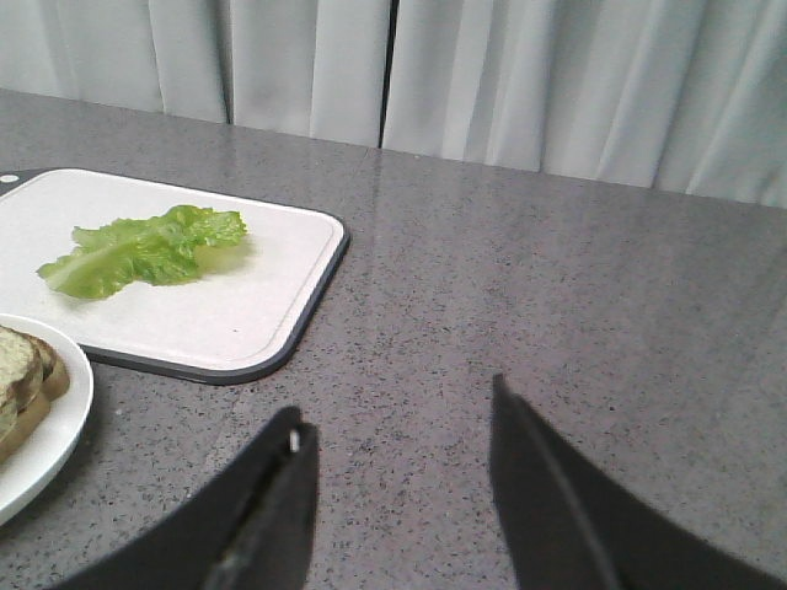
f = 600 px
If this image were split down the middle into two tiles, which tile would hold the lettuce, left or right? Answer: left
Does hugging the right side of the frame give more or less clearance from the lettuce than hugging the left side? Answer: more
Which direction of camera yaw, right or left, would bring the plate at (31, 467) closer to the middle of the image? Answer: left
